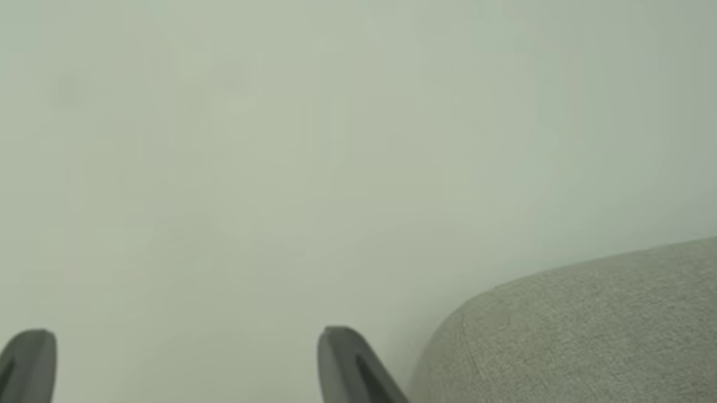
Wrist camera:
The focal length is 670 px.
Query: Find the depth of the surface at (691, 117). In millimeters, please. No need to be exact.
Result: 495 mm.
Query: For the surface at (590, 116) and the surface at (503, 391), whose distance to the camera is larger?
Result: The surface at (590, 116).
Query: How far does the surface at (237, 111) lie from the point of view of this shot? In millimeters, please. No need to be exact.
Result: 465 mm.
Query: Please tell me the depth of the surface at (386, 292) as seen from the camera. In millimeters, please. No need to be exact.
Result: 517 mm.
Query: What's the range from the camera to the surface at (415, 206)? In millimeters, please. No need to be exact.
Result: 498 mm.
